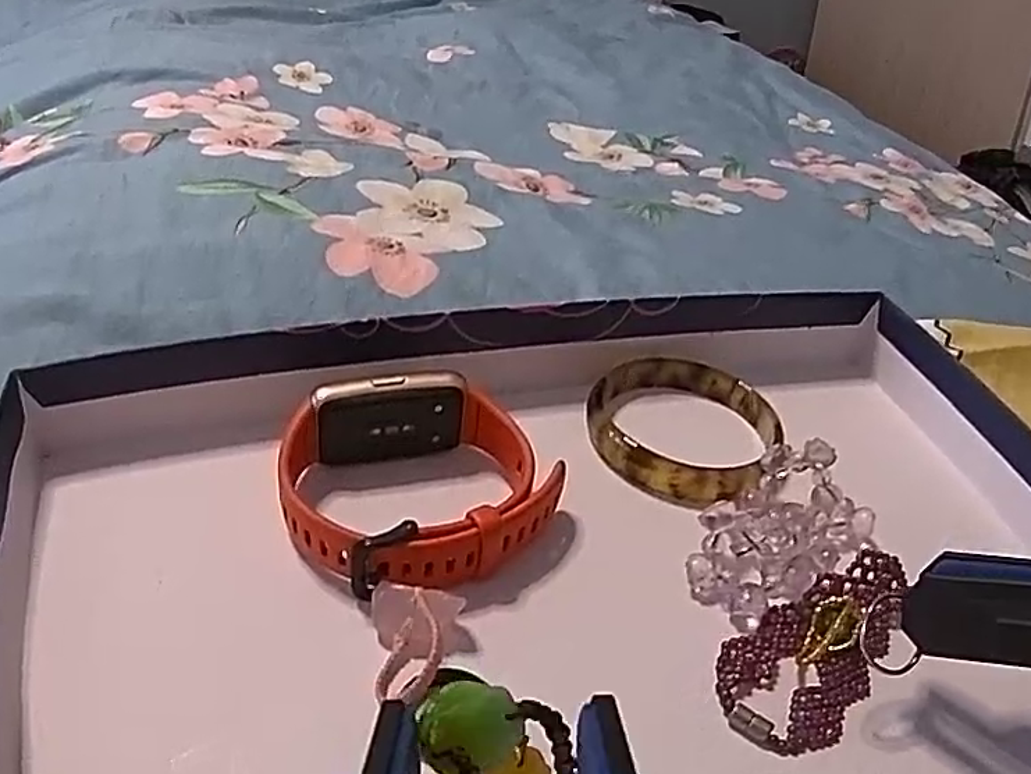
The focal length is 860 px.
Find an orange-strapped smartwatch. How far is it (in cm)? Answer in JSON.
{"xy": [380, 418], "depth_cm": 23.0}
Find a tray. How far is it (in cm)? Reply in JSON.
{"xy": [148, 668], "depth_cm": 18.3}
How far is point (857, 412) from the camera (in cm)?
28.7
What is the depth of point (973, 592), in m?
0.163
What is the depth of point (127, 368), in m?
0.226
